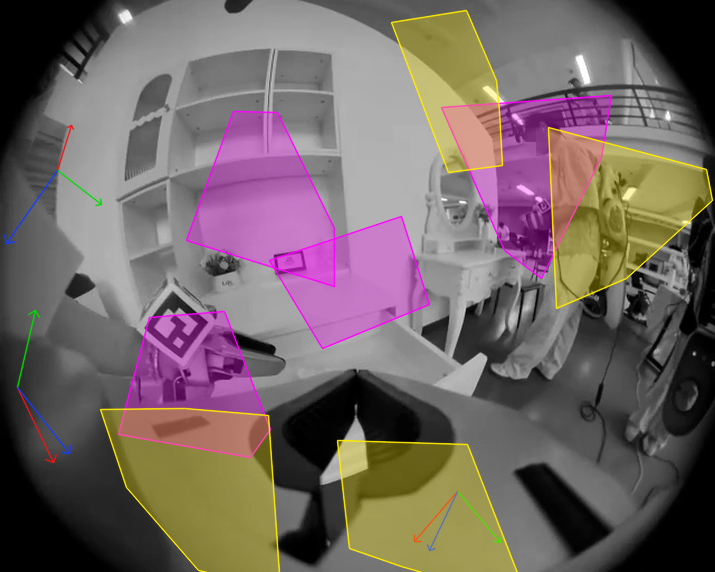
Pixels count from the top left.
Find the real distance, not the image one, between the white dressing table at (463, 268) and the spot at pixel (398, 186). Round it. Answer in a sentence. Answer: The vector from the white dressing table at (463, 268) to the spot at pixel (398, 186) has a length of 67 cm.
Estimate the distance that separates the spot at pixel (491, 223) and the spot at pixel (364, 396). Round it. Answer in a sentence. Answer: The 3D distance between the spot at pixel (491, 223) and the spot at pixel (364, 396) comes to 211 cm.
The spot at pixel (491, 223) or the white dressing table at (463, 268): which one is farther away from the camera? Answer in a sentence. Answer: Looking at the spot at pixel (491, 223) and the white dressing table at (463, 268), the one further back is the spot at pixel (491, 223).
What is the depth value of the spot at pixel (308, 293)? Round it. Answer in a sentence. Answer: The spot at pixel (308, 293) appears at a camera distance of 54 cm.
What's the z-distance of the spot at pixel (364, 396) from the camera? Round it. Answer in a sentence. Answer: Relative to the camera, the spot at pixel (364, 396) sits at a depth of 9 cm.
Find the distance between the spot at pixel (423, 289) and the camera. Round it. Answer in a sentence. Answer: From the viewpoint of this photo, the spot at pixel (423, 289) is 116 cm away.
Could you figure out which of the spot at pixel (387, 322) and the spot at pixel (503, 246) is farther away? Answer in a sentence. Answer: When the spot at pixel (387, 322) and the spot at pixel (503, 246) are compared by camera distance, the farther is the spot at pixel (503, 246).
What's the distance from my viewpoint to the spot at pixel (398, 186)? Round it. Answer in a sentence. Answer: The camera sees the spot at pixel (398, 186) at a depth of 100 cm.
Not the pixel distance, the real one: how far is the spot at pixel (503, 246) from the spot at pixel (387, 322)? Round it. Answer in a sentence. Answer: Measured in 3D, the distance from the spot at pixel (503, 246) to the spot at pixel (387, 322) is 198 cm.
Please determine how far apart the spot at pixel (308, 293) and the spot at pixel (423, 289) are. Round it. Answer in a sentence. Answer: The straight-line distance between the spot at pixel (308, 293) and the spot at pixel (423, 289) is 88 cm.
